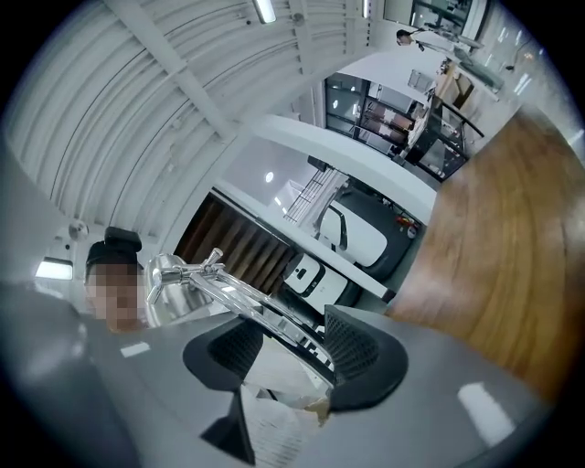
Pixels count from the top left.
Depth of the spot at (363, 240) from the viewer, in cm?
134.8 cm
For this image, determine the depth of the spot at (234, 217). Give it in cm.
220.3 cm
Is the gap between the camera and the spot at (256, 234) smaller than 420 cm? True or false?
true
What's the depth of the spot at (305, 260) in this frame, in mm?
1925 mm
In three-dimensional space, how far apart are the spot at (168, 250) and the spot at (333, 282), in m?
2.294 m
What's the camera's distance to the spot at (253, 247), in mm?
2622 mm
